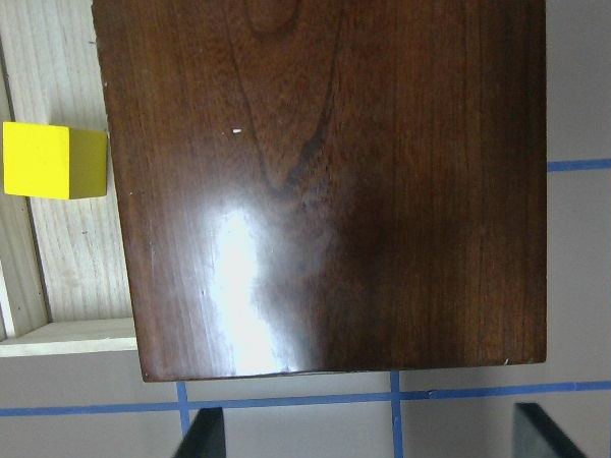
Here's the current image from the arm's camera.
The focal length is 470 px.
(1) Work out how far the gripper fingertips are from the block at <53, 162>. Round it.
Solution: 0.29 m in a straight line.
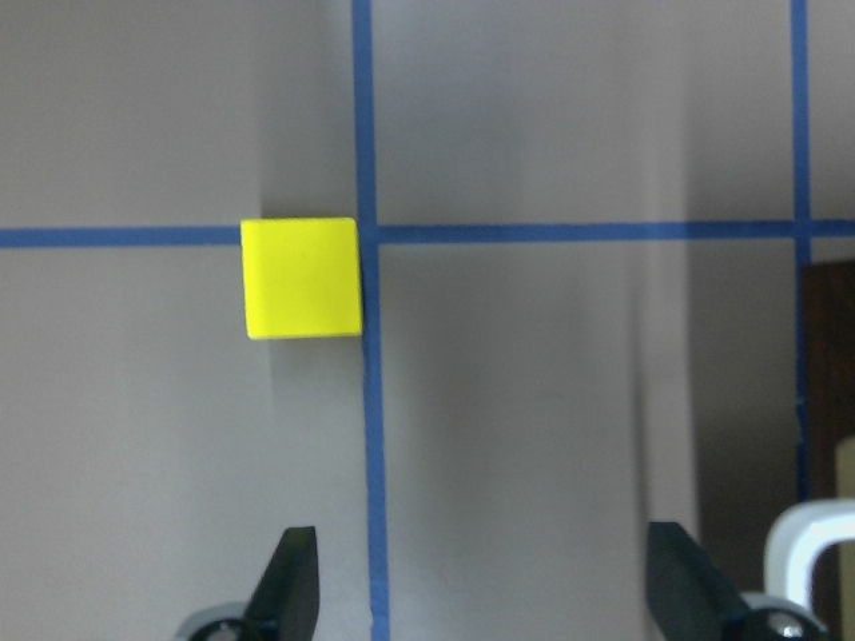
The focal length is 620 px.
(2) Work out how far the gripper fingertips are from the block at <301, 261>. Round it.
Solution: 0.16 m in a straight line.
